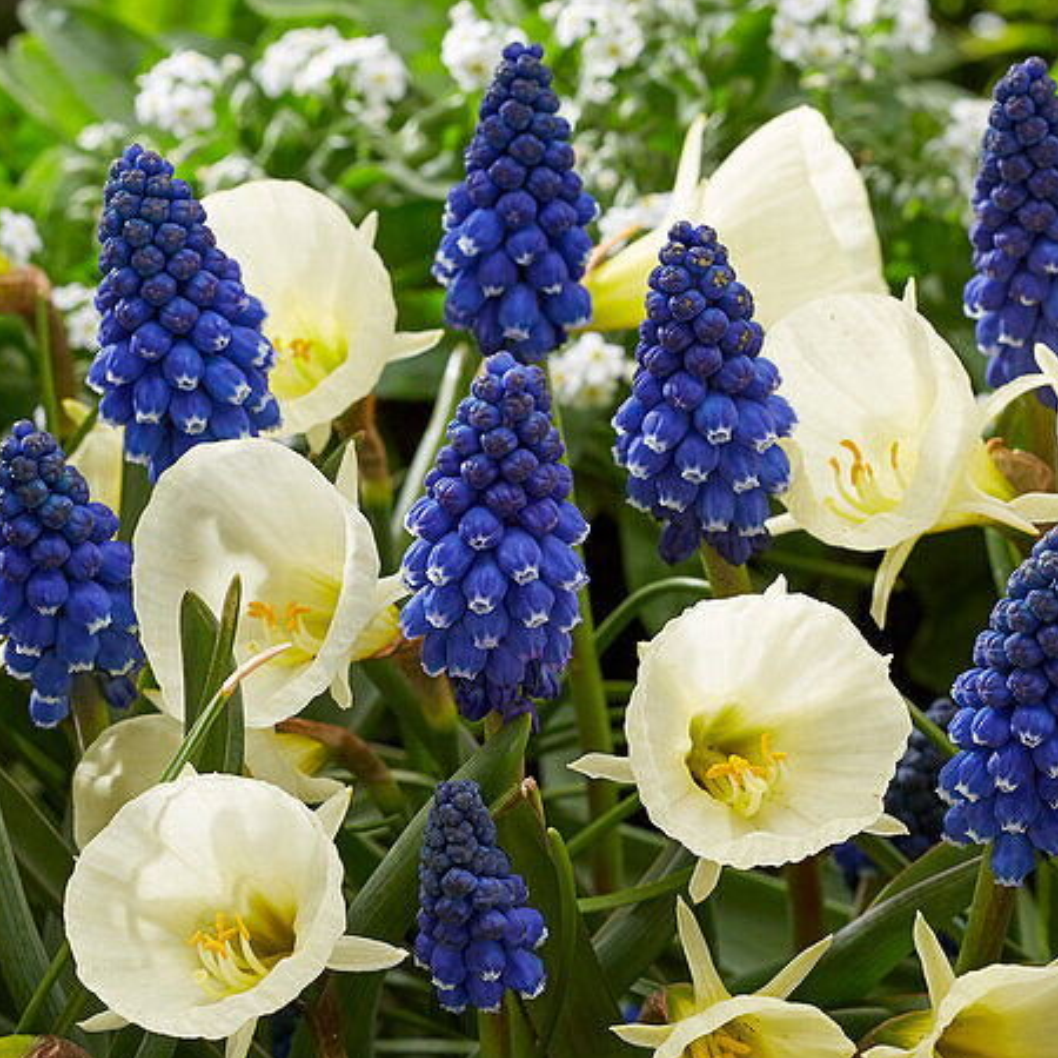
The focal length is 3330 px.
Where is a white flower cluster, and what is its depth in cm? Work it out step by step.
Location: (335, 71)
Edges: (257, 57), (405, 83)
Apparent size = sqrt((405 - 257)**2 + (83 - 57)**2) = 150 px
Real size ~ 3.1 cm
Depth = focal length * real size / apparent size = 3330 * 3.1 / 150 = 68.8 cm
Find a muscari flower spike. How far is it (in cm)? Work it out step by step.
Location: (494, 546)
Edges: (485, 715), (506, 356)
Apparent size = sqrt((506 - 485)**2 + (715 - 356)**2) = 360 px
Real size ~ 4.9 cm
Depth = focal length * real size / apparent size = 3330 * 4.9 / 360 = 45.3 cm
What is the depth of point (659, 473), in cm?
47.8
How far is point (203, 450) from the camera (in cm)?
47.9
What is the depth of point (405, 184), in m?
0.691
